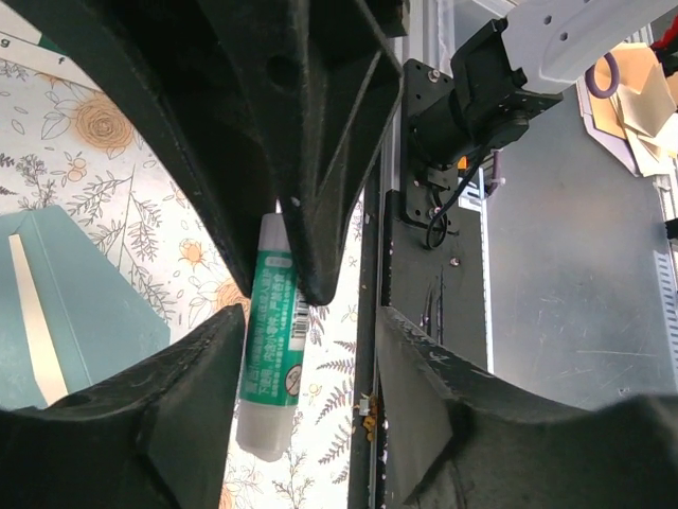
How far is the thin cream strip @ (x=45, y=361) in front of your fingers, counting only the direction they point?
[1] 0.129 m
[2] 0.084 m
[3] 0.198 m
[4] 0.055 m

4

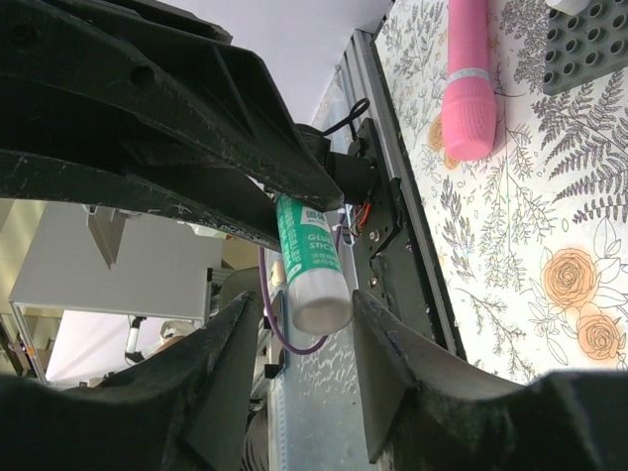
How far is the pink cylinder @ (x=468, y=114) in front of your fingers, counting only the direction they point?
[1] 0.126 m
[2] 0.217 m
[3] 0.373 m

2

